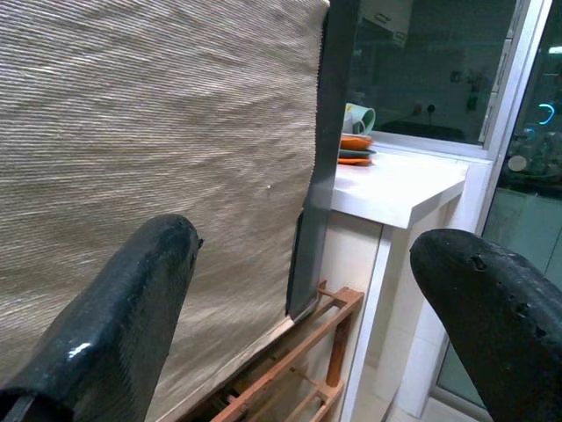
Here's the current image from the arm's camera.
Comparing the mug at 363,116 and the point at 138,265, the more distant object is the mug at 363,116.
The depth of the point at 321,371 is 60.3 cm.
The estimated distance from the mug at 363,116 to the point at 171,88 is 75.5 cm.
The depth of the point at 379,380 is 86.5 cm.
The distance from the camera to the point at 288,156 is 32.7 cm.
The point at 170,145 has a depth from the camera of 21.9 cm.
